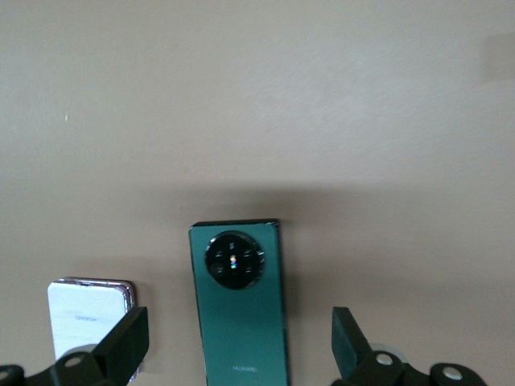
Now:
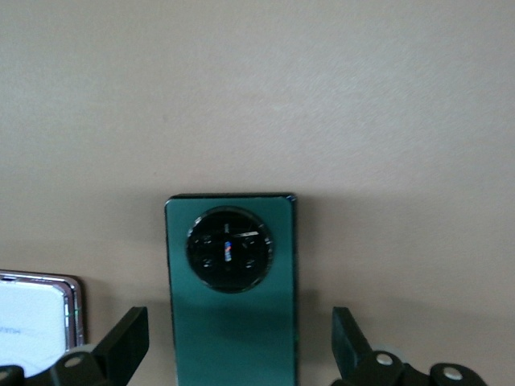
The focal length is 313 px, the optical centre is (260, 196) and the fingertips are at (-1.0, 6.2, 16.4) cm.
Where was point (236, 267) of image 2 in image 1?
[239, 272]
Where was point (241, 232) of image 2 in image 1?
[241, 249]
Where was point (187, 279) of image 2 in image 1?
[206, 280]
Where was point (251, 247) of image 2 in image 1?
[249, 258]
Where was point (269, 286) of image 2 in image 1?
[262, 286]
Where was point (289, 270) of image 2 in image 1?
[275, 274]
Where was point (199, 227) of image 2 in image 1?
[213, 245]
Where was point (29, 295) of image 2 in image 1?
[100, 295]
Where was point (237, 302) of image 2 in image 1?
[240, 296]
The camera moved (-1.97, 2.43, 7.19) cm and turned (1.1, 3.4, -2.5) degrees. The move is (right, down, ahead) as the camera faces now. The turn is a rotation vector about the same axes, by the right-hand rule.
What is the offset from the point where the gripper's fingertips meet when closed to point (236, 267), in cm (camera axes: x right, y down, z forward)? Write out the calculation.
Same point in image 1: (239, 272)
Lens distortion: small
Without the rotation = (239, 272) rotated by (-1.1, -3.4, 2.5) degrees = (217, 277)
Disparity in x = 217 − 236 = -19 px
Pixels from centre = 217 − 260 = -43 px
Depth = (focal length × move right − pixels from centre × move ahead) ÷ disparity = (313 × (-1.97) − (-43) × 7.19) ÷ (-19) = (-616.61 − (-309.17)) ÷ (-19) = -307.44 ÷ (-19) = 16.2 cm
Right of the camera = (x − centre x) × depth ÷ focal length = (236 − 260) × 16.2 ÷ 313 = -1.2 cm
Down from the camera = (y − centre y) × depth ÷ focal length = (267 − 196) × 16.2 ÷ 313 = 3.7 cm
Offset = (right, down, depth) − fingertips = (-1.2, 3.7, 16.2) − (-1.0, 6.2, 16.4) = (-0.2, -2.5, -0.2) cm
Between the fingers? no
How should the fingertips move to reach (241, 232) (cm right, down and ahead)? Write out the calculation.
Same point in image 1: (241, 249)
Lens distortion: small
Without the rotation = (241, 249) rotated by (-1.1, -3.4, 2.5) degrees = (220, 254)
Disparity in y = 254 − 232 = 22 px
Pixels from centre = 254 − 196 = 58 px
Depth = (focal length × move down − pixels from centre × move ahead) ÷ disparity = (313 × 2.43 − 58 × 7.19) ÷ 22 = (760.59 − 417.02) ÷ 22 = 343.57 ÷ 22 = 15.6 cm
Right of the camera = (x − centre x) × depth ÷ focal length = (241 − 260) × 15.6 ÷ 313 = -0.9 cm
Down from the camera = (y − centre y) × depth ÷ focal length = (232 − 196) × 15.6 ÷ 313 = 1.8 cm
Offset = (right, down, depth) − fingertips = (-0.9, 1.8, 15.6) − (-1.0, 6.2, 16.4) = (0.1, -4.4, -0.8) cm
Between the fingers? no
